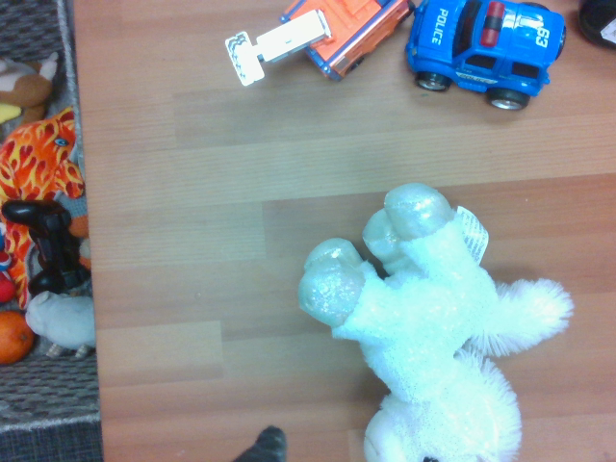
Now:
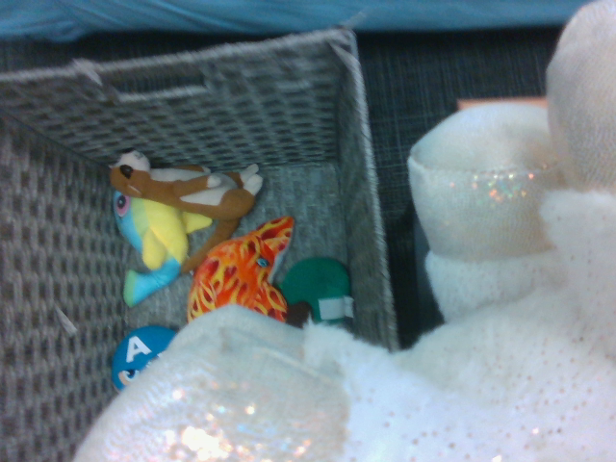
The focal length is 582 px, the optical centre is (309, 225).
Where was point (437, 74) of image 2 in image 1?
out of view
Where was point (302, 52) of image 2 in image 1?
out of view
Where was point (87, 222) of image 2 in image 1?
out of view
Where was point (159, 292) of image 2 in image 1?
out of view
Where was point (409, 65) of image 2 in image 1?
out of view
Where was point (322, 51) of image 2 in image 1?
out of view
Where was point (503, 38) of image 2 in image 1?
out of view
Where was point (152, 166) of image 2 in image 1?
out of view
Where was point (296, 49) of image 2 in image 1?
out of view
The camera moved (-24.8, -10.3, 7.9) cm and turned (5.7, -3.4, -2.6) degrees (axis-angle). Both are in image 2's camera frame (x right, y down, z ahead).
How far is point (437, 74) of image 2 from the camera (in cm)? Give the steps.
In image 1: out of view, so can't triangulate
Depth by eye ≈ 88.8 cm
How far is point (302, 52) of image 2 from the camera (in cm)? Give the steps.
In image 1: out of view, so can't triangulate
Depth by eye ≈ 55.3 cm
